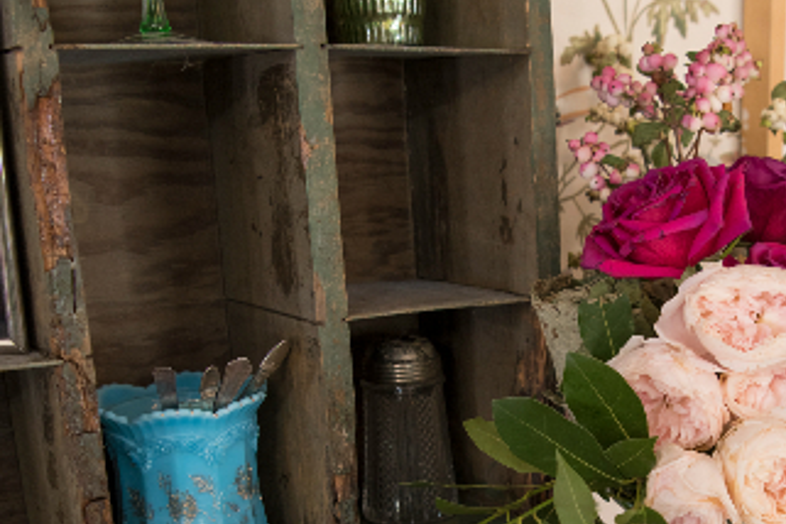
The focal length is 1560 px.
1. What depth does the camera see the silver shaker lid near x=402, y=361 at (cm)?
99.1 cm
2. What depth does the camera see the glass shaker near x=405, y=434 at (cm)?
99.9 cm
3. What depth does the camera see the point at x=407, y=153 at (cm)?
107.2 cm
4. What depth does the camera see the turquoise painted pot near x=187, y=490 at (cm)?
90.2 cm
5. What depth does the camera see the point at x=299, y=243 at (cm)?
90.6 cm
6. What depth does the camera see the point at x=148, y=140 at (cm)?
97.7 cm
